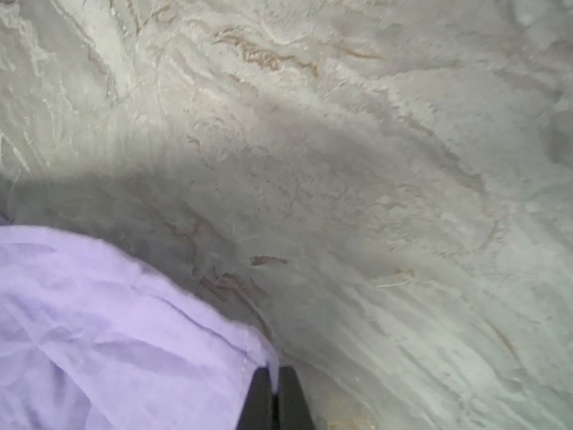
Seen from the camera, pixel (486, 327) lies at a depth of 19.4 cm.
Pixel (134, 36) sits 23.5 cm from the camera.
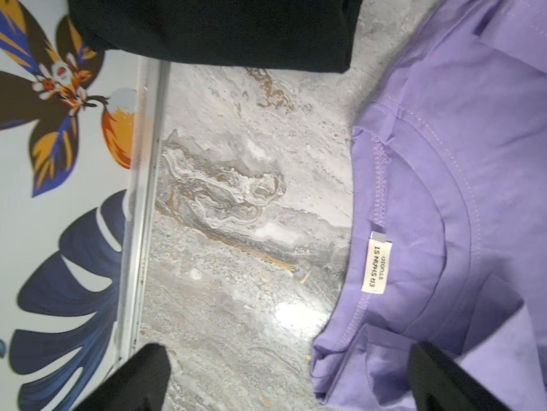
Seen from the camera, pixel (38, 328) lies at a depth of 23.7 cm.
Pixel (351, 45) sits 17.4 cm from the camera.
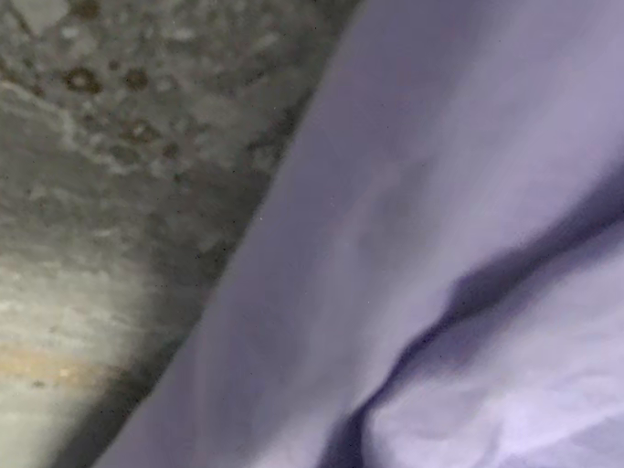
Seen from the camera, pixel (575, 349) lies at a depth of 10.1 cm.
Pixel (183, 188) sits 7.5 cm from the camera.
